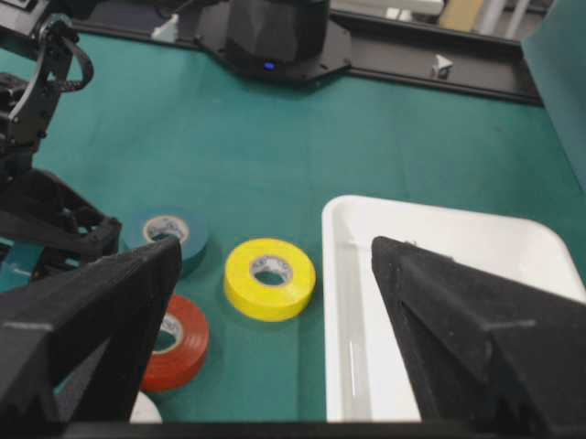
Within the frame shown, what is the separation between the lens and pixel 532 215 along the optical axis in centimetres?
61.4

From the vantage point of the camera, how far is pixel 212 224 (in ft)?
1.72

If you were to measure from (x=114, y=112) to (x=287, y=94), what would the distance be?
7.88 inches

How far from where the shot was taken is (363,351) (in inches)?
17.82

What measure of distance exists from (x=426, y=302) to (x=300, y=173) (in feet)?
1.61

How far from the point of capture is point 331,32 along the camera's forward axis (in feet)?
2.55

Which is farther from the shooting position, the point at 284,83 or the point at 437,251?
the point at 284,83

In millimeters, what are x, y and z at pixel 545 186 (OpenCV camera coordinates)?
(284, -46, 658)

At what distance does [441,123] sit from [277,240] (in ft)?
1.05

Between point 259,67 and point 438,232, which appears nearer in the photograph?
point 438,232

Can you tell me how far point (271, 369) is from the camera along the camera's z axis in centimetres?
42.8

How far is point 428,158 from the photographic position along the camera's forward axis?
65.6 centimetres

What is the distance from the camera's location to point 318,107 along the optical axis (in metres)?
0.69

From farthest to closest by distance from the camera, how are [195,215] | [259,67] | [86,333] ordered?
[259,67]
[195,215]
[86,333]

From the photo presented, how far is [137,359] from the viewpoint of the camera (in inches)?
4.94

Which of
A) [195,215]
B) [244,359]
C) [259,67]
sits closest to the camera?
[244,359]

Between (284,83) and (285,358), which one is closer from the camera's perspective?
(285,358)

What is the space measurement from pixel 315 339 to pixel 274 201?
157 millimetres

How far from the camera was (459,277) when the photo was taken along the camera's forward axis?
0.366ft

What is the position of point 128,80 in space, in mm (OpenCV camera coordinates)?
(-179, -164, 663)

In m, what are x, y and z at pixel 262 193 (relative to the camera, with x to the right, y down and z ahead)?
(-0.026, -0.032, 0.565)

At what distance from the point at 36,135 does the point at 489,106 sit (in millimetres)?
600

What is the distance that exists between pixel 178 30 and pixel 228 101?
165 mm
